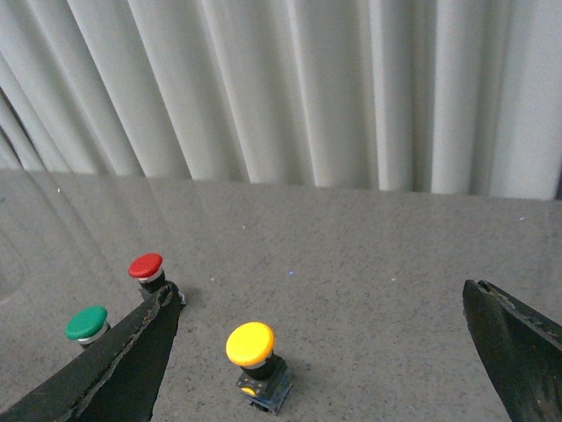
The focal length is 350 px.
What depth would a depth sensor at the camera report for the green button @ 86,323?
32.9cm from the camera.
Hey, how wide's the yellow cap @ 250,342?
Looks like 3.8cm.
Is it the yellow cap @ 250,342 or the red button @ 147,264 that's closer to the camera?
The yellow cap is closest.
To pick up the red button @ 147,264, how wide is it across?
I'd estimate 3.9cm.
